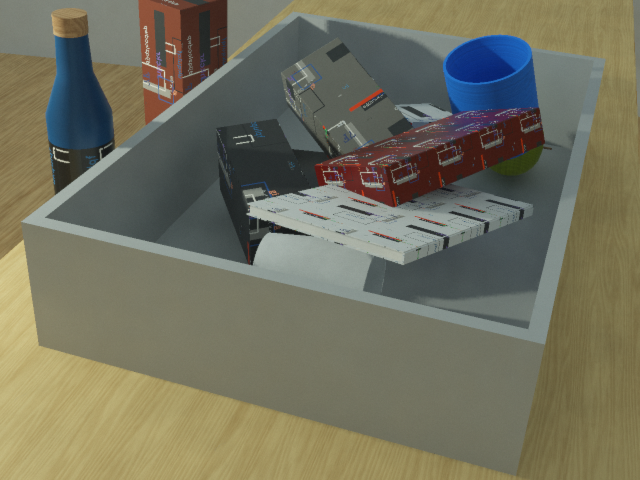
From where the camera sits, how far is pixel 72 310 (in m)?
0.72

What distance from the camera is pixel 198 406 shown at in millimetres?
701

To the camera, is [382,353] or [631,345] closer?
[382,353]

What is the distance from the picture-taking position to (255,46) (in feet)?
3.48

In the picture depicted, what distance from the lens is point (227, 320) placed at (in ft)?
2.21

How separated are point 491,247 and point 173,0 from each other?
0.44 meters

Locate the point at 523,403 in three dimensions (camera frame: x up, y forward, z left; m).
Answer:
(-0.112, 0.621, -0.140)

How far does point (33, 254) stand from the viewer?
0.71 m

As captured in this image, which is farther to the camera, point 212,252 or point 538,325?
point 212,252

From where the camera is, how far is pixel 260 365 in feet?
2.25

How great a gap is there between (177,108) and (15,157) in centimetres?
229.8

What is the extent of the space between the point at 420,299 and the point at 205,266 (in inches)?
10.03

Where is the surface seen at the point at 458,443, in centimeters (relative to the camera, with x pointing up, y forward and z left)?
(-14.8, 65.7, -10.1)

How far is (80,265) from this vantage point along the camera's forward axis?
69.6cm

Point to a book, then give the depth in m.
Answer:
(389,224), 0.698 m

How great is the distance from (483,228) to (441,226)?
4.4 cm

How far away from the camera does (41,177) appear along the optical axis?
290.2 centimetres
